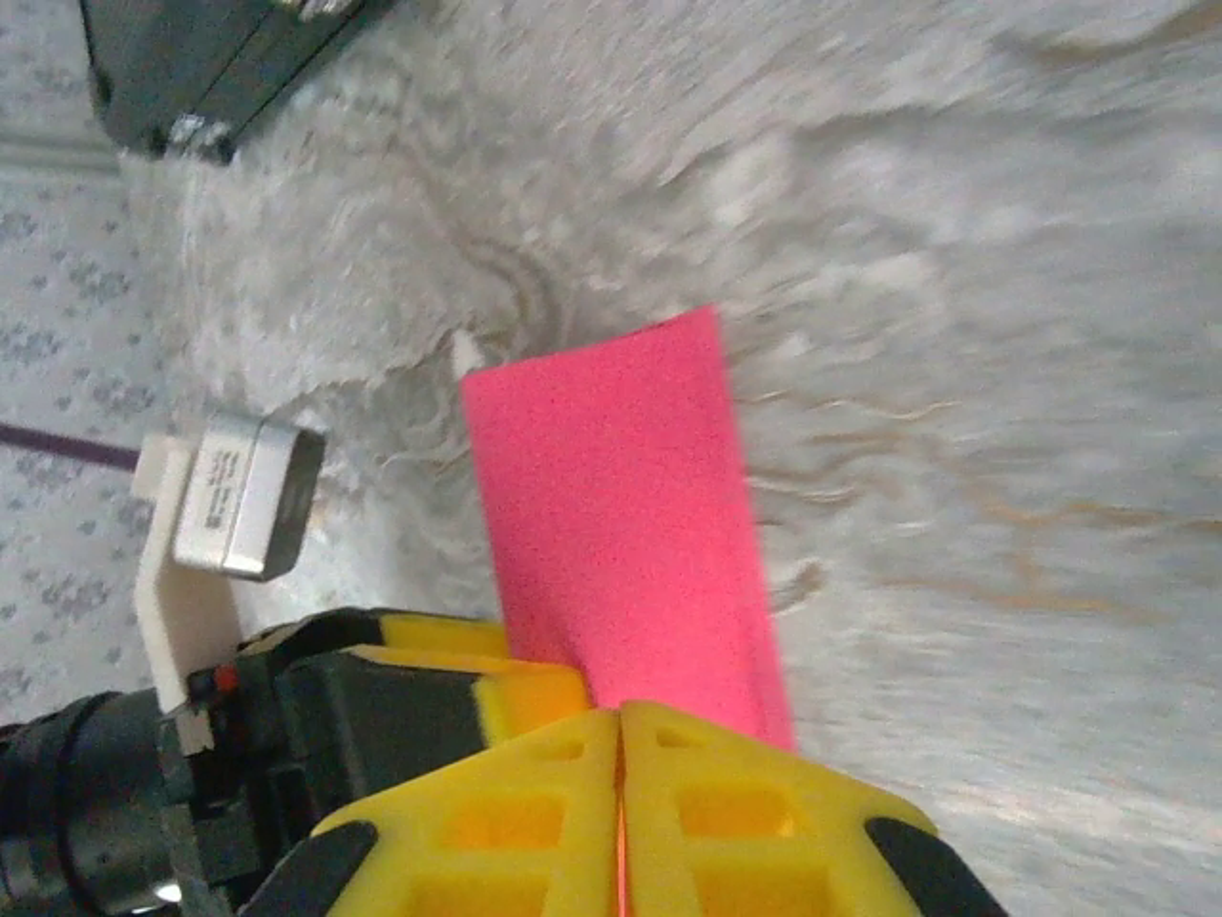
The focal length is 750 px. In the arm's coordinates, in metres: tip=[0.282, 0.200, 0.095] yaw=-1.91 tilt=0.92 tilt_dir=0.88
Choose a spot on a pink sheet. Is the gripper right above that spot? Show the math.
Pink sheet: at (608, 449)
Where the gripper would land: (944, 593)
Offset right in the image ≈ -0.093 m
Offset up in the image ≈ 0.019 m
Image right, in the arm's axes = (cos(yaw), sin(yaw)) = (cos(-1.91), sin(-1.91)) = (-0.333, -0.943)
Image up, in the arm's axes = (-sin(yaw), cos(yaw)) = (0.943, -0.333)
Move = offset right × image right + offset up × image up = -0.093 × (-0.333, -0.943) + 0.019 × (0.943, -0.333) = (0.049, 0.081) m
Goal = tip + move = (0.282, 0.200) + (0.049, 0.081) = (0.331, 0.281) m
Distance to move = √(0.049² + 0.081²) = 0.095 m
Lined up (within 0.02 m)? 0.095 ≥ 0.02, so no
